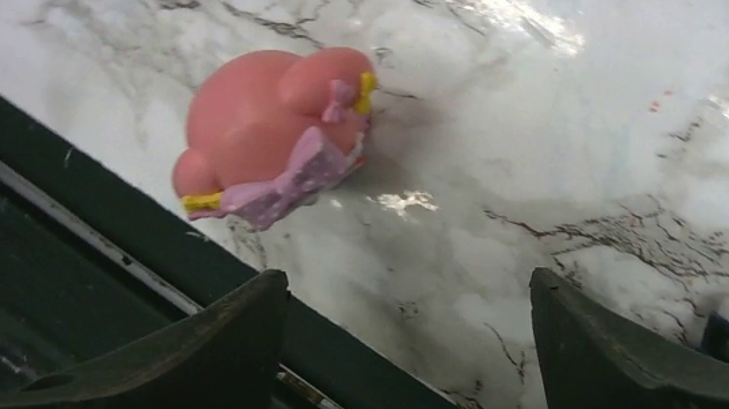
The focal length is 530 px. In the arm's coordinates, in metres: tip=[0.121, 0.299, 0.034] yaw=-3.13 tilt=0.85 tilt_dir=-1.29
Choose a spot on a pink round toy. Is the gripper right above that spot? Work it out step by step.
Pink round toy: pixel (277, 128)
Spot straight below the gripper: (429, 270)
Offset right in the image ≈ -0.019 m
Offset up in the image ≈ 0.040 m
Image right, in the arm's axes = (cos(yaw), sin(yaw)) = (cos(-3.13), sin(-3.13)) = (-1.000, -0.012)
Image up, in the arm's axes = (-sin(yaw), cos(yaw)) = (0.012, -1.000)
Move = offset right · image right + offset up · image up = -0.019 · (-1.000, -0.012) + 0.040 · (0.012, -1.000) = (0.019, -0.040) m
Target = tip + move = (0.121, 0.299) + (0.019, -0.040) = (0.140, 0.259) m
Distance to move = √(0.019² + (-0.040)²) = 0.044 m
Lined up (within 0.02 m)? 0.044 ≥ 0.02, so no
